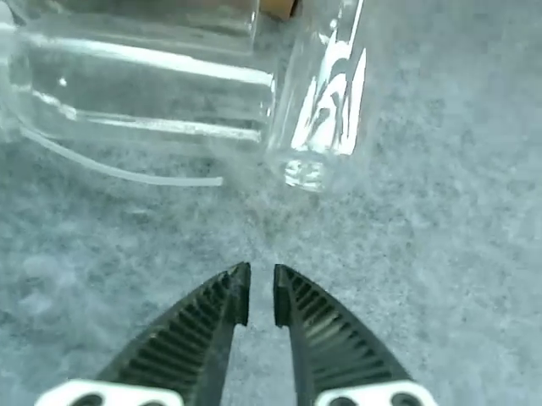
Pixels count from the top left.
What's farther from the viewpoint: the spot at (x=9, y=193) or the spot at (x=467, y=173)? From the camera's viewpoint, the farther of the spot at (x=9, y=193) and the spot at (x=467, y=173) is the spot at (x=467, y=173).
For this image, determine the depth of the spot at (x=160, y=161). Along the camera's viewing axis, the spot at (x=160, y=161) is 6.3 in out.
How far back from the lens is the spot at (x=399, y=183)? In camera coordinates, the spot at (x=399, y=183) has a depth of 7.3 in.
Please tell me the depth of the spot at (x=333, y=38) as seen from the camera. Measured from the camera, the spot at (x=333, y=38) is 7.7 in away.
Which is nearer in depth, the spot at (x=346, y=264) or the spot at (x=147, y=315)? From the camera's viewpoint, the closer of the spot at (x=346, y=264) and the spot at (x=147, y=315) is the spot at (x=147, y=315).
In the actual world, the spot at (x=9, y=193) is how far from the spot at (x=399, y=183)? From the spot at (x=9, y=193) to the spot at (x=399, y=183) it is 6.5 in.
